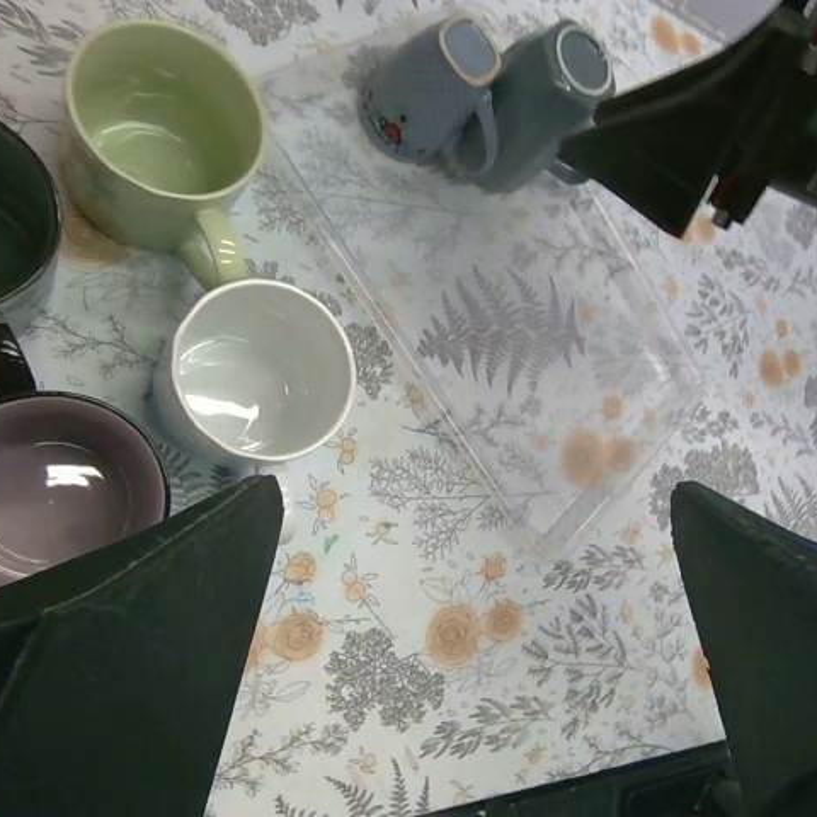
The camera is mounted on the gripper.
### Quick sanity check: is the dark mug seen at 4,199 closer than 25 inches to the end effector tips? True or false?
true

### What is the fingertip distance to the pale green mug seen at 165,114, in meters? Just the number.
0.329

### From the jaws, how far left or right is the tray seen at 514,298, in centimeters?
right: 2.6

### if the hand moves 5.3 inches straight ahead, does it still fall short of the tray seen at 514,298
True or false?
true

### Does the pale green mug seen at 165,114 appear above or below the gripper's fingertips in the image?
above

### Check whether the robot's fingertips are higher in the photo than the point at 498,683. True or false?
true

